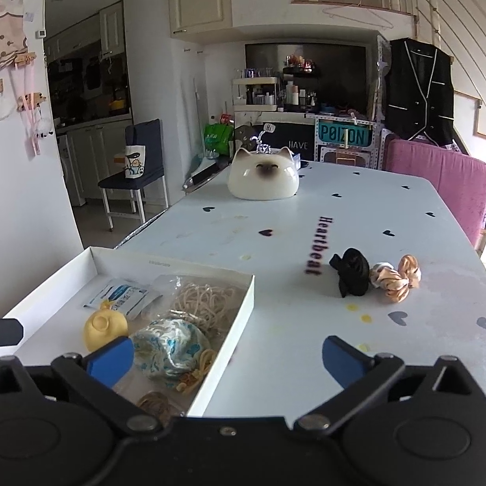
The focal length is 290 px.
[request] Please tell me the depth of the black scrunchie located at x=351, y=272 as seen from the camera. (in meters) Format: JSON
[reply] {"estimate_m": 0.381}
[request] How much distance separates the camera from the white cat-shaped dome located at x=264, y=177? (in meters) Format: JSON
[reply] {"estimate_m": 0.649}
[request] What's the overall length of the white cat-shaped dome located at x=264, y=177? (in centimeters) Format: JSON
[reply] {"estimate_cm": 16.9}
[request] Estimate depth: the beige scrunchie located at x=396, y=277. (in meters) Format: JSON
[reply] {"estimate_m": 0.355}
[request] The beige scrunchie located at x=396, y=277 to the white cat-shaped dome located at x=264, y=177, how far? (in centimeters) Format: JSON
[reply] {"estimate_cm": 39.6}
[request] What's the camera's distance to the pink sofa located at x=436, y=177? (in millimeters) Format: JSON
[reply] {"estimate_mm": 1376}
